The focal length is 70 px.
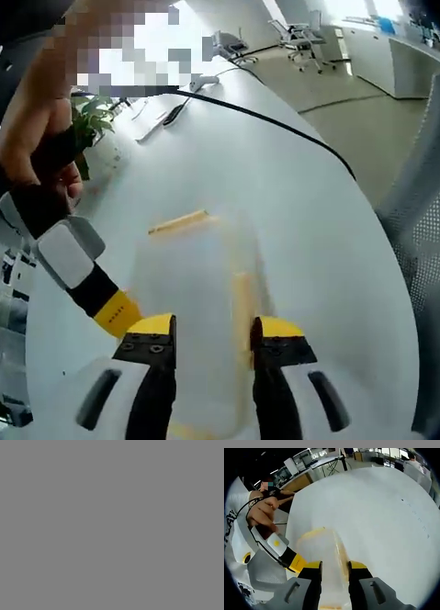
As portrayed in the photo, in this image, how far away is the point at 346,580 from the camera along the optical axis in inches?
6.08

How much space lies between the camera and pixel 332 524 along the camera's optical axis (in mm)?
251

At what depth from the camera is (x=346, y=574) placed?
16.3 cm

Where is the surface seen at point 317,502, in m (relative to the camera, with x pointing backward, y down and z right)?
(-0.344, -0.133, -0.074)

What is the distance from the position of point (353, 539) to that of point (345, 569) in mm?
88

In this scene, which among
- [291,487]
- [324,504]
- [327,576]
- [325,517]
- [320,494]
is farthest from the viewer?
[291,487]

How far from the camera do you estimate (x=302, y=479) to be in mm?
1389

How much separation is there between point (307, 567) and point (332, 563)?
0.120m

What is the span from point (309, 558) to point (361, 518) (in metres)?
0.217

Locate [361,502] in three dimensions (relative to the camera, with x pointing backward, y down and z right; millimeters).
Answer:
(-259, -106, 115)

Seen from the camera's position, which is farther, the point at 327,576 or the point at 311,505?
the point at 311,505

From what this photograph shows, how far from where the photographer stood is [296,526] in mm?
311

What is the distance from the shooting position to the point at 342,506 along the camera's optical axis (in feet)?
0.911

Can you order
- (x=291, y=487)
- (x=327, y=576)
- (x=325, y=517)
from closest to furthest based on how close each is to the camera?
(x=327, y=576) < (x=325, y=517) < (x=291, y=487)

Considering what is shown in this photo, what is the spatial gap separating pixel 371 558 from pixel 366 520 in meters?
0.120

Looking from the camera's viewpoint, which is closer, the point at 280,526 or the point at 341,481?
the point at 280,526

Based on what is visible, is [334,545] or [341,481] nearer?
[334,545]

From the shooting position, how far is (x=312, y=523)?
28.4 centimetres

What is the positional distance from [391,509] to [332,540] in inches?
10.04

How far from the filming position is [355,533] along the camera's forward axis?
0.689ft

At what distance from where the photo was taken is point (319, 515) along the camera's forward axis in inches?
11.49

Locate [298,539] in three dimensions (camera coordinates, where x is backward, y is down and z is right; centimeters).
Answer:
(-26.9, 4.2, -13.4)

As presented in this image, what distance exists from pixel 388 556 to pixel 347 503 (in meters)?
0.242
